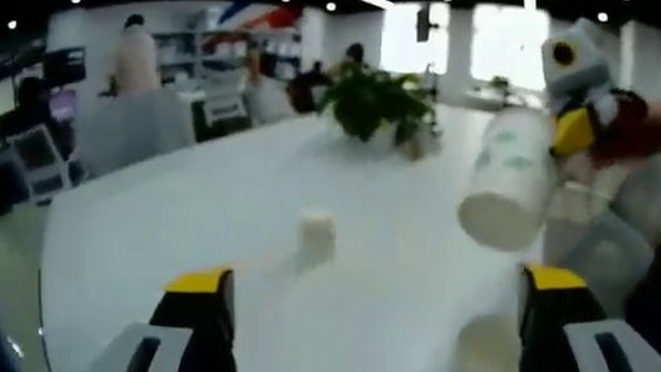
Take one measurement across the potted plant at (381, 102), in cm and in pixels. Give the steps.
True size ≈ 21.2 cm
Edge pixels: (374, 135), (388, 73)
Size in the image = sqrt((388 - 374)^2 + (135 - 73)^2) = 64 px
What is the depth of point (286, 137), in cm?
107.7
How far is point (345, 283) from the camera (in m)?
0.372
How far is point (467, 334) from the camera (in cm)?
18.2
